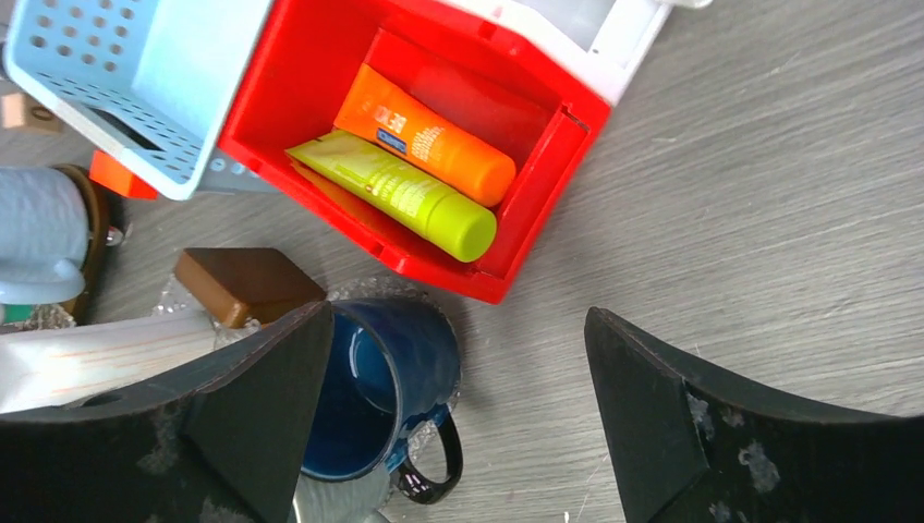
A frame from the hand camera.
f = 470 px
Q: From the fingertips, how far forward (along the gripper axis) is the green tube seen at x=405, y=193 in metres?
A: 0.100
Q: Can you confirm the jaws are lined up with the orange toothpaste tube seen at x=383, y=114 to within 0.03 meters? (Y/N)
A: N
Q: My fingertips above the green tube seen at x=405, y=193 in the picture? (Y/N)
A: N
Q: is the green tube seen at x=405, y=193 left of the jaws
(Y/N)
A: Y
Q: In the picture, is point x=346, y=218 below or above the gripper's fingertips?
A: above
